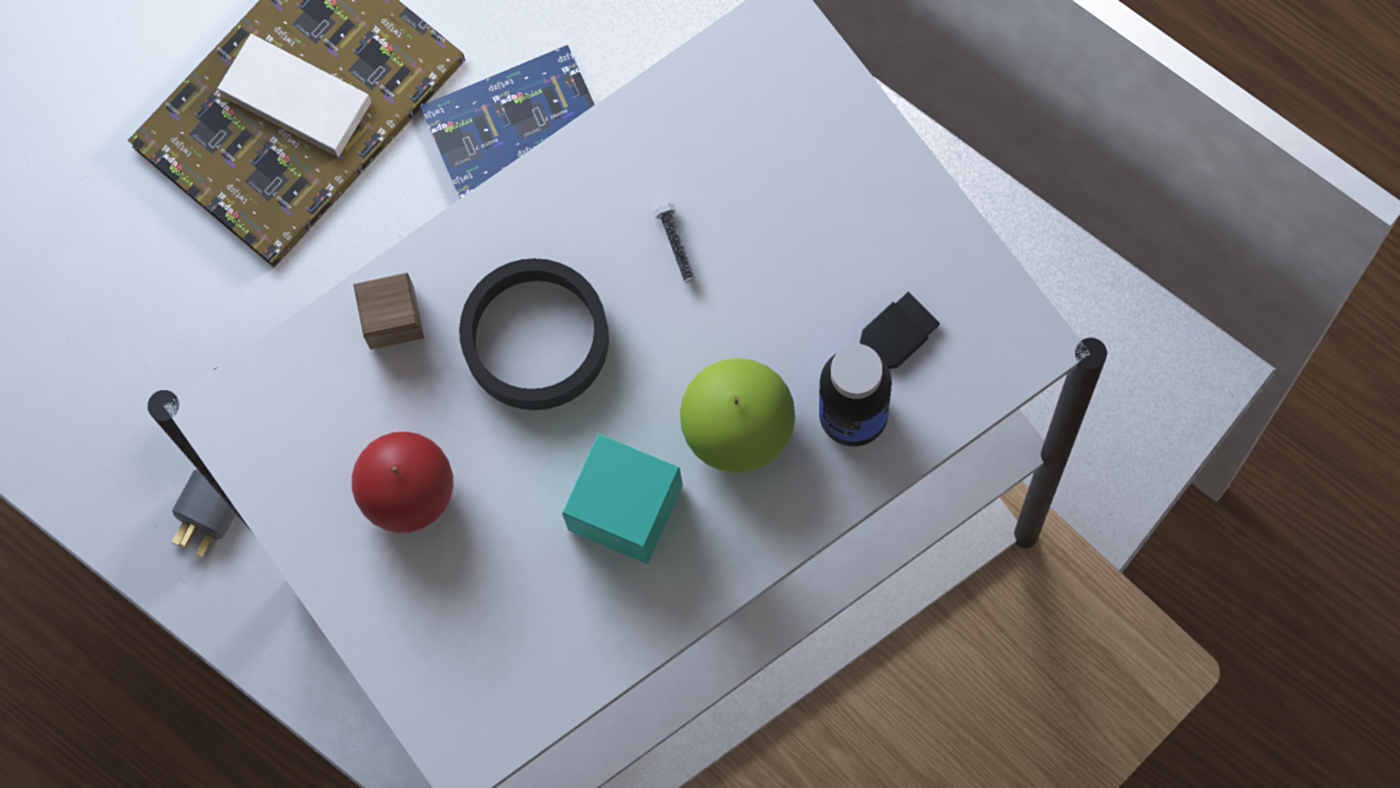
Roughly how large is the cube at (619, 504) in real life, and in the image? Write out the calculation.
Actual size ≈ 6.1 cm
Edges: (603, 544), (642, 452)
Size in the image = √((642 − 603)² + (544 − 452)²) = 100 px
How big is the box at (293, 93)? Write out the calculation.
Actual size ≈ 11.7 cm
Edges: (233, 62), (355, 126)
Size in the image = √((355 − 233)² + (126 − 62)²) = 138 px
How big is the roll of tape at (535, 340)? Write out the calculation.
Actual size ≈ 9.6 cm
Edges: (515, 261), (552, 407)
Size in the image = √((552 − 515)² + (407 − 261)²) = 151 px
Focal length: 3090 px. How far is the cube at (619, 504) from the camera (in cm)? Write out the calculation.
Distance from the camera = focal length × actual size ÷ size in the image = 3090 × 6.1 ÷ 100 = 188.5 cm
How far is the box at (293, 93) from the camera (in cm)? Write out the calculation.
Distance from the camera = focal length × actual size ÷ size in the image = 3090 × 11.7 ÷ 138 = 262.0 cm
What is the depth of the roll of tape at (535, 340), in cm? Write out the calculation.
Distance from the camera = focal length × actual size ÷ size in the image = 3090 × 9.6 ÷ 151 = 196.5 cm
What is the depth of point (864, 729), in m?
2.455
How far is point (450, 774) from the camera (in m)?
1.877
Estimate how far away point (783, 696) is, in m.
2.452
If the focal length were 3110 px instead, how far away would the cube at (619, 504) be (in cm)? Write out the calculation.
Distance from the camera = focal length × actual size ÷ size in the image = 3110 × 6.1 ÷ 100 = 189.7 cm
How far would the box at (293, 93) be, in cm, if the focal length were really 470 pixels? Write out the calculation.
Distance from the camera = focal length × actual size ÷ size in the image = 470 × 11.7 ÷ 138 = 39.8 cm
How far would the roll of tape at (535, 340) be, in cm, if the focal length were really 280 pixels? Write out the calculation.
Distance from the camera = focal length × actual size ÷ size in the image = 280 × 9.6 ÷ 151 = 17.8 cm
